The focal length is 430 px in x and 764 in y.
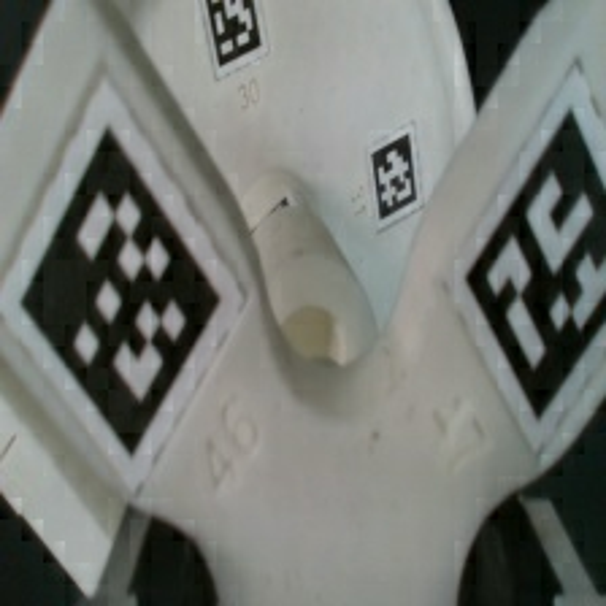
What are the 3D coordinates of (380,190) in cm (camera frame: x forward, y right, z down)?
(21.7, 3.7, -3.1)

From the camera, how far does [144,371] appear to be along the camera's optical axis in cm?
6.3

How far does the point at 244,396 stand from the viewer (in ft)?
0.216

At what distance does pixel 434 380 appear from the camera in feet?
0.220

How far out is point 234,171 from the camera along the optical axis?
0.203 metres

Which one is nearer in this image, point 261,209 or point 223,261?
point 223,261

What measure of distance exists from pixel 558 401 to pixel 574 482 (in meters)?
0.252

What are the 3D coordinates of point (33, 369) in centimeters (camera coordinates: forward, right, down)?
(6.1, -3.9, 0.6)

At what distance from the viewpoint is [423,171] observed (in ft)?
0.716

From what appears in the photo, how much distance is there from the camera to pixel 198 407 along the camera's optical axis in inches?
2.56

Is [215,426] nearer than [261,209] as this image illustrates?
Yes

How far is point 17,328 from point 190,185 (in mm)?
26

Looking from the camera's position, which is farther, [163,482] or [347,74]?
[347,74]

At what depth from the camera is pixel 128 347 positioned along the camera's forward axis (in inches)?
2.42

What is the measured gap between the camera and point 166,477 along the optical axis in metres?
0.067

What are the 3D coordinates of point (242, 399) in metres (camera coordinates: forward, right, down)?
(0.066, -0.010, 0.009)

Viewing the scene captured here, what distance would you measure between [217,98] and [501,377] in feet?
0.524

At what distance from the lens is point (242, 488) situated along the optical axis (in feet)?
0.229

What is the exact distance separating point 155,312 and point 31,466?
0.172 metres

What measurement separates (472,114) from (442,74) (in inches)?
0.78
